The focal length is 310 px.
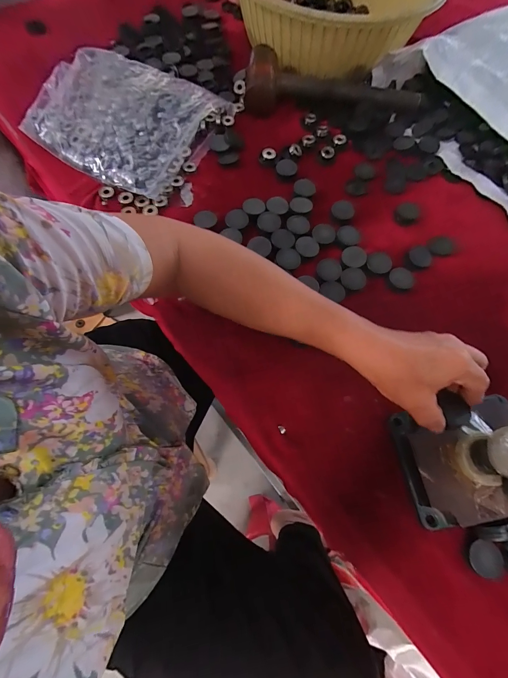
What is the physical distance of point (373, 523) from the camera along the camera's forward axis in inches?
12.74

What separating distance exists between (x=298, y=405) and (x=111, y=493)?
0.210 meters

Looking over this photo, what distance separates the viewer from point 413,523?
32.4 cm

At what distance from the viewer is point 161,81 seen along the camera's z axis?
499 mm

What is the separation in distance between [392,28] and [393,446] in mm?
585

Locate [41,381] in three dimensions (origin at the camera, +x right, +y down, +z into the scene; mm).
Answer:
(-159, 32, 232)

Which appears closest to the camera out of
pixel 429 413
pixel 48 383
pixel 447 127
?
pixel 48 383

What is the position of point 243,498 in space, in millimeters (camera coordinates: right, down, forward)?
(-31, 480, 933)

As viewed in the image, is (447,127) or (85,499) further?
(447,127)

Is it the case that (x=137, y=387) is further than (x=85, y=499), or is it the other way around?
(x=137, y=387)

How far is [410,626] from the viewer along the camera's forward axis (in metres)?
0.278

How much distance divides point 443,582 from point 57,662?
0.322 metres

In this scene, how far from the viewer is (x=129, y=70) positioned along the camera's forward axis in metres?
0.528

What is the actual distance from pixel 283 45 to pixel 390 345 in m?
0.525

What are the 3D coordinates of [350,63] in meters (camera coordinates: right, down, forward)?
(0.156, -0.446, 0.503)

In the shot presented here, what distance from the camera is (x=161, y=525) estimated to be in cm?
36.6

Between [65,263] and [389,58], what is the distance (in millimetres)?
625

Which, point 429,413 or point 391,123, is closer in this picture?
point 429,413

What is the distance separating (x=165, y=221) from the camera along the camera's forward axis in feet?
0.989

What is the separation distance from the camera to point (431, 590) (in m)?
0.294

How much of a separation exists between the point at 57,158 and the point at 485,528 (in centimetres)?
73.3

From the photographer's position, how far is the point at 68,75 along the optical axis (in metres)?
0.488

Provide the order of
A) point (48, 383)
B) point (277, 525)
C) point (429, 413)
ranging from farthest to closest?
point (277, 525)
point (429, 413)
point (48, 383)
